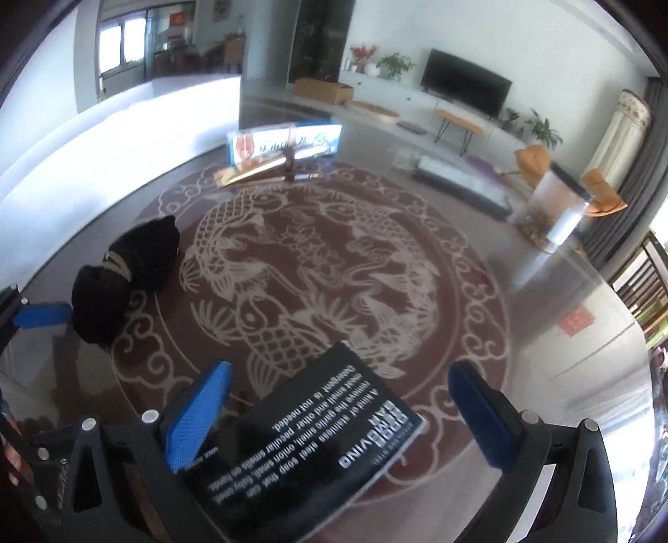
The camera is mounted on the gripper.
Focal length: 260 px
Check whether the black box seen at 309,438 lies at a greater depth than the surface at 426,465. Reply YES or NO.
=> NO
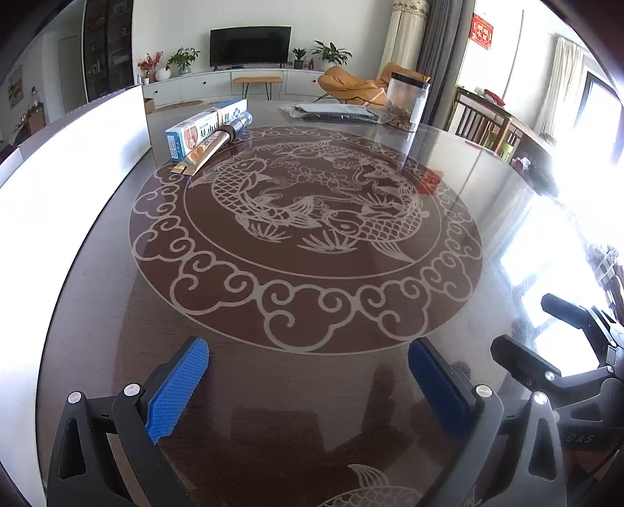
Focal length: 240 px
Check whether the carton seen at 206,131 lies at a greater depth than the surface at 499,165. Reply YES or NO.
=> NO
